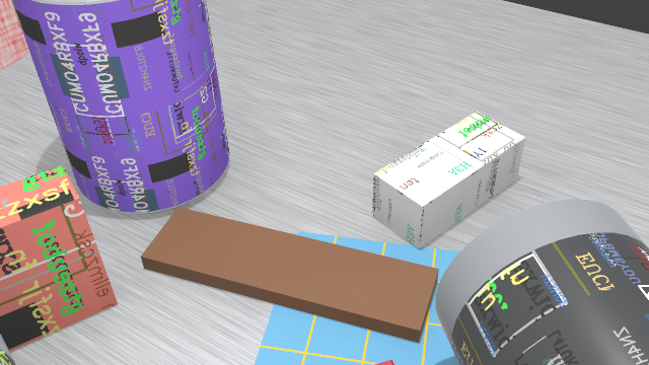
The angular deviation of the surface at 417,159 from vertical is 90 degrees.
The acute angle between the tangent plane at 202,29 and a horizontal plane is 90 degrees.
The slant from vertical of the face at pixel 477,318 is 26 degrees.
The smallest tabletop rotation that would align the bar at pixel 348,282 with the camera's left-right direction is 20 degrees.
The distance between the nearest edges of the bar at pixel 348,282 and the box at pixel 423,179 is 1.4 centimetres.
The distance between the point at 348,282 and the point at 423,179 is 5.4 centimetres.
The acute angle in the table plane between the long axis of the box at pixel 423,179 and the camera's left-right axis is 41 degrees.
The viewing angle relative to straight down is 49 degrees.
